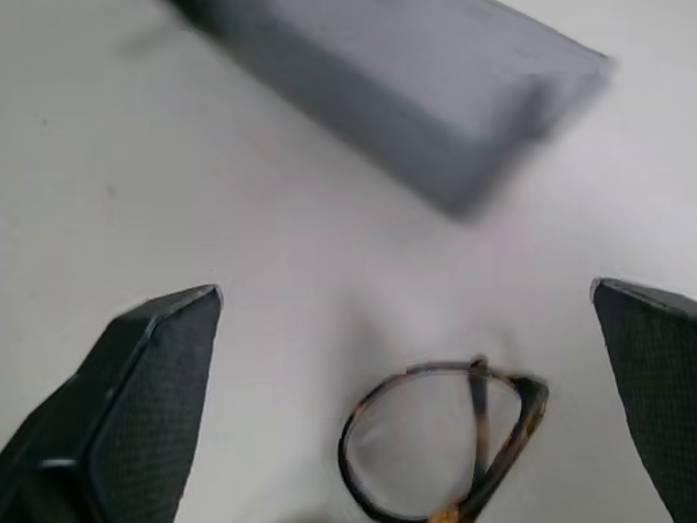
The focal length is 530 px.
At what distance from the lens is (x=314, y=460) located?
0.142 m

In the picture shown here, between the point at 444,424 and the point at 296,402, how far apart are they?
4.2cm

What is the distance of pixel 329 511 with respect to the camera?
135 millimetres

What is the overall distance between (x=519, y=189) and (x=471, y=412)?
88mm

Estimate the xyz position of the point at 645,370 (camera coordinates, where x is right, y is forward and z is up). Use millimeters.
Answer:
(47, 82, -17)

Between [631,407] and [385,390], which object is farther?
[385,390]

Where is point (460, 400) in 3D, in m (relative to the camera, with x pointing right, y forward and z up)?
(0.032, 0.150, -0.040)

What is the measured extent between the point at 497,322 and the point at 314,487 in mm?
73

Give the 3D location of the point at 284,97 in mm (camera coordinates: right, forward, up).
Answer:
(-26, 221, 68)

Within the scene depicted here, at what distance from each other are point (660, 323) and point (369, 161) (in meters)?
0.138

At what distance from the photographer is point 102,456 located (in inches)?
2.30

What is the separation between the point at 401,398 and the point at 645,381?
0.261 ft

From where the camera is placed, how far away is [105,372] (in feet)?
0.213

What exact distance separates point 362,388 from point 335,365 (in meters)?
0.010

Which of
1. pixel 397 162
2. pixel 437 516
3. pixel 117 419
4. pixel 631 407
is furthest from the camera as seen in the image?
pixel 397 162

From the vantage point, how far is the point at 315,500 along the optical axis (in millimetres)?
136

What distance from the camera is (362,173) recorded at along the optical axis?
19.9 centimetres

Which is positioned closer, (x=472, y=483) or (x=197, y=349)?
(x=197, y=349)

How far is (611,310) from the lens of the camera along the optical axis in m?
0.094

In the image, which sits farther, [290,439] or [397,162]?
[397,162]

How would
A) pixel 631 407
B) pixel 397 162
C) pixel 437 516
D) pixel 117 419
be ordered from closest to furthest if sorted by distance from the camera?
1. pixel 117 419
2. pixel 631 407
3. pixel 437 516
4. pixel 397 162

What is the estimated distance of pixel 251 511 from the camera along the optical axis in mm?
134

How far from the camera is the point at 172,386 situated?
7.6 cm
